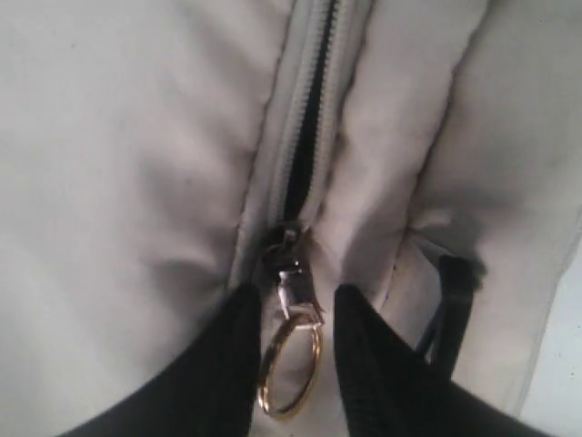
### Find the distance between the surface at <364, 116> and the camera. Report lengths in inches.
I'd estimate 4.5 in.

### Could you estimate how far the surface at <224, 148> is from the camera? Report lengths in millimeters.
Approximately 117 mm.

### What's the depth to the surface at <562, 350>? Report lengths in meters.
Its depth is about 0.283 m.

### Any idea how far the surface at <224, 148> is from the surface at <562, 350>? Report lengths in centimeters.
Roughly 27.3 cm in a straight line.

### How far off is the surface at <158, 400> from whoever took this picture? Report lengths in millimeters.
The surface at <158, 400> sits about 68 mm away.

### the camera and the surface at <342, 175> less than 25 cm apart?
Yes.

